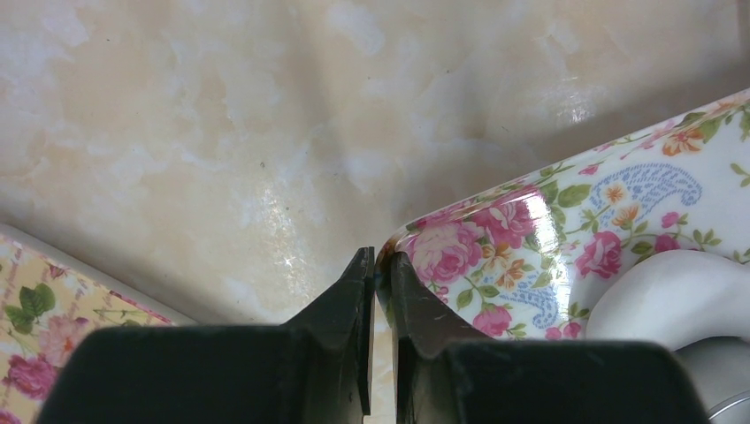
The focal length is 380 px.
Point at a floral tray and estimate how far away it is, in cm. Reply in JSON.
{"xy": [522, 252], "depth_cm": 15.3}
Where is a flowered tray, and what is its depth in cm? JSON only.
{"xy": [61, 300], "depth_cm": 20.0}
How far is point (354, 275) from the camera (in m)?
0.114
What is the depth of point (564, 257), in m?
0.152
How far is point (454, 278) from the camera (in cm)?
15.9
